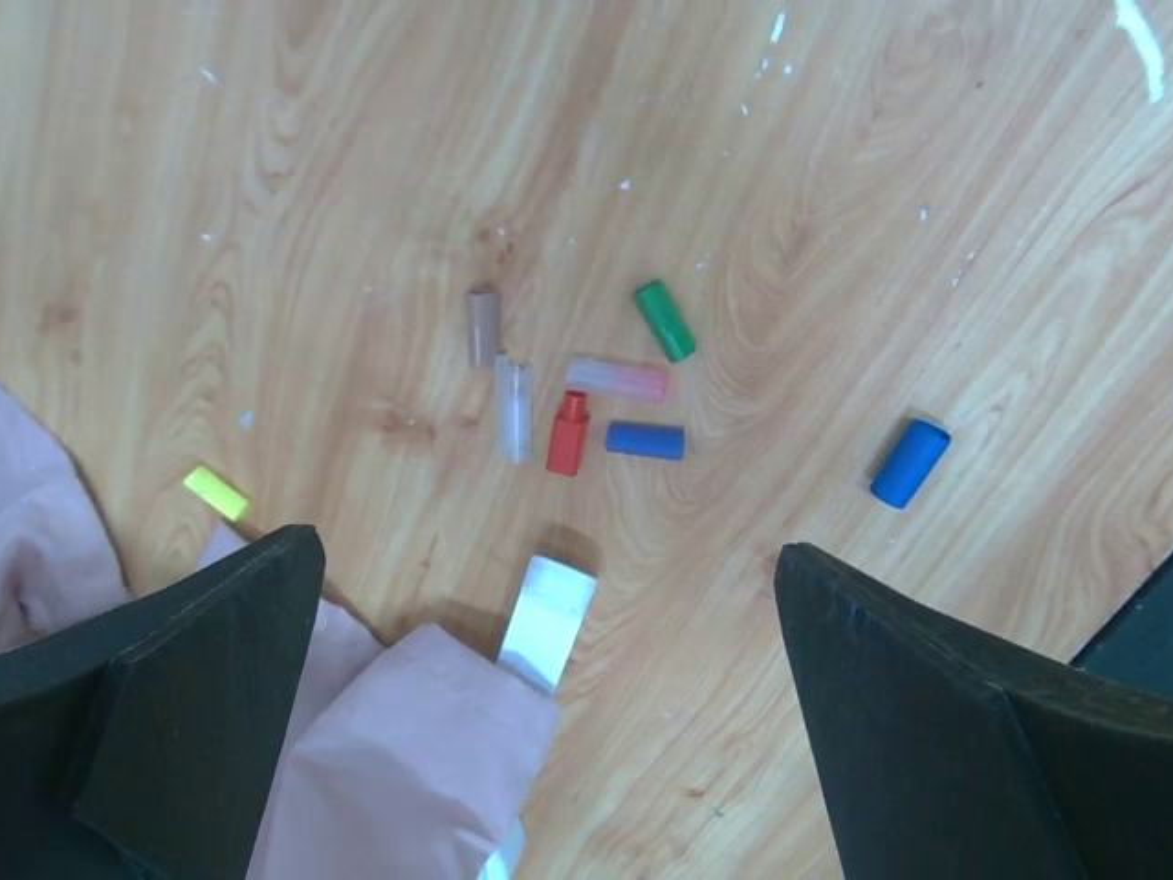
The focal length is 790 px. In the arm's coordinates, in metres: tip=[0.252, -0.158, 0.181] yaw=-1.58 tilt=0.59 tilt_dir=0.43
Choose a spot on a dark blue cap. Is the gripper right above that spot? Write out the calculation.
Dark blue cap: at (924, 440)
Going straight down, the gripper lands at: (669, 358)
Offset right in the image: about 0.092 m
Offset up in the image: about -0.022 m
Image right, in the arm's axes = (cos(yaw), sin(yaw)) = (cos(-1.58), sin(-1.58)) = (-0.009, -1.000)
Image up, in the arm's axes = (-sin(yaw), cos(yaw)) = (1.000, -0.009)
Move = offset right * image right + offset up * image up = 0.092 * (-0.009, -1.000) + (-0.022) * (1.000, -0.009) = (-0.023, -0.092) m
Goal = tip + move = (0.252, -0.158) + (-0.023, -0.092) = (0.229, -0.250) m
Length of the move = sqrt((-0.023)^2 + (-0.092)^2) = 0.095 m
Lined up (within 0.02 m)? 0.095 >= 0.02, so no
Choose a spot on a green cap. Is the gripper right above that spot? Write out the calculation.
Green cap: at (655, 303)
Going straight down, the gripper lands at: (669, 358)
Offset right in the image: about -0.007 m
Offset up in the image: about 0.020 m
Image right, in the arm's axes = (cos(yaw), sin(yaw)) = (cos(-1.58), sin(-1.58)) = (-0.009, -1.000)
Image up, in the arm's axes = (-sin(yaw), cos(yaw)) = (1.000, -0.009)
Move = offset right * image right + offset up * image up = -0.007 * (-0.009, -1.000) + 0.020 * (1.000, -0.009) = (0.020, 0.007) m
Goal = tip + move = (0.252, -0.158) + (0.020, 0.007) = (0.272, -0.151) m
Length of the move = sqrt(0.020^2 + 0.007^2) = 0.021 m
Lined up (within 0.02 m)? 0.021 >= 0.02, so no
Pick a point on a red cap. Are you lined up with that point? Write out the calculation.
Red cap: at (569, 435)
Going straight down, the gripper lands at: (669, 358)
Offset right in the image: about -0.038 m
Offset up in the image: about -0.034 m
Image right, in the arm's axes = (cos(yaw), sin(yaw)) = (cos(-1.58), sin(-1.58)) = (-0.009, -1.000)
Image up, in the arm's axes = (-sin(yaw), cos(yaw)) = (1.000, -0.009)
Move = offset right * image right + offset up * image up = -0.038 * (-0.009, -1.000) + (-0.034) * (1.000, -0.009) = (-0.034, 0.038) m
Goal = tip + move = (0.252, -0.158) + (-0.034, 0.038) = (0.218, -0.120) m
Length of the move = sqrt((-0.034)^2 + 0.038^2) = 0.051 m
Lined up (within 0.02 m)? 0.051 >= 0.02, so no
